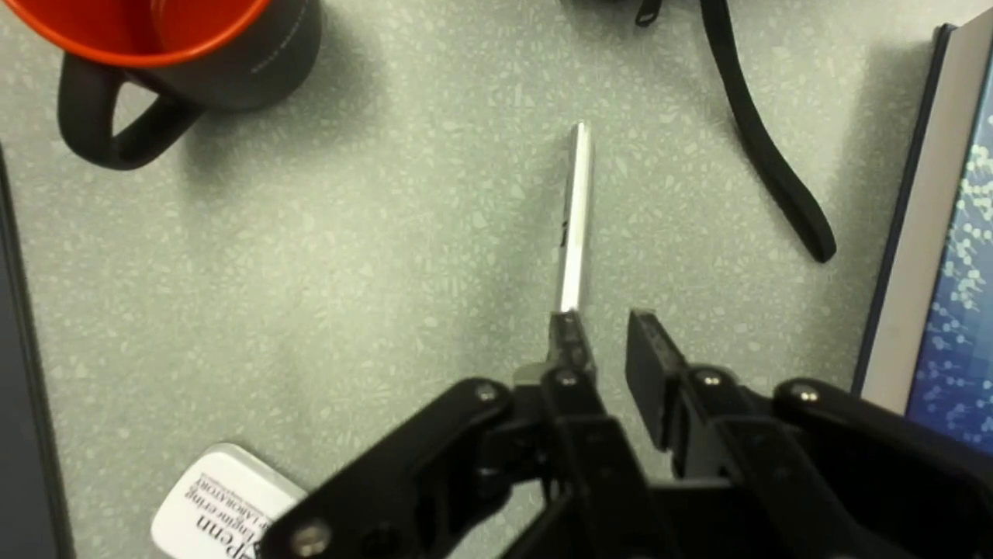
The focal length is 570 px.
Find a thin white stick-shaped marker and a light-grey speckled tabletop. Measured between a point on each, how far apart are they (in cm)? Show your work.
Thin white stick-shaped marker: pixel (578, 210), depth: about 24.9 cm
Light-grey speckled tabletop: pixel (419, 241), depth: about 25.0 cm
Difference in the image plane: about 7.1 cm
Depth difference = 25.0 - 24.9 = 0.1 cm
Distance = sqrt(difference in the image plane^2 + depth difference^2) = sqrt(7.1^2 + 0.1^2) = 7.1 cm
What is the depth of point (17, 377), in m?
0.237
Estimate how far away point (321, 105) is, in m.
0.246
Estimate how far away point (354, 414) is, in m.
0.251
